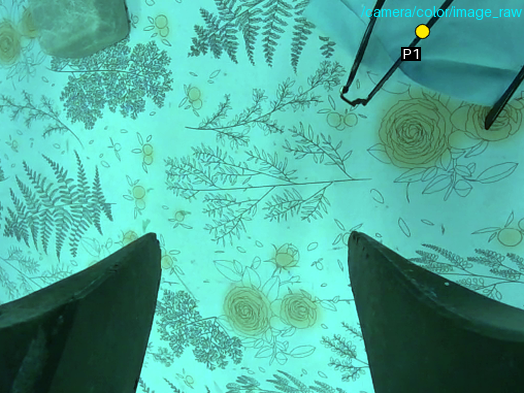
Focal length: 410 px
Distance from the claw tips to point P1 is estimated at 15.0 cm.
